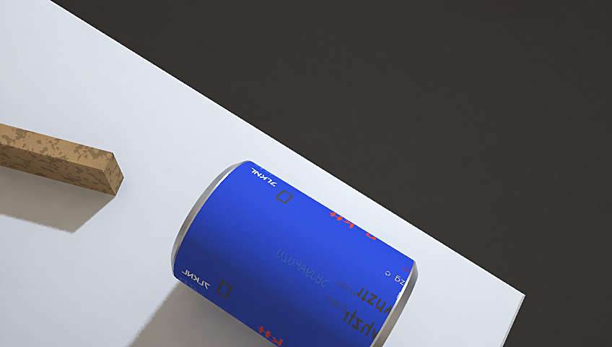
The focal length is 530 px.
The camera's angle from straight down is 28 degrees.
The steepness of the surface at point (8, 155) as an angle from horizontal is 90 degrees.
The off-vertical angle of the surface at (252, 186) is 67 degrees.
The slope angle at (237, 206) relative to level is 0 degrees.
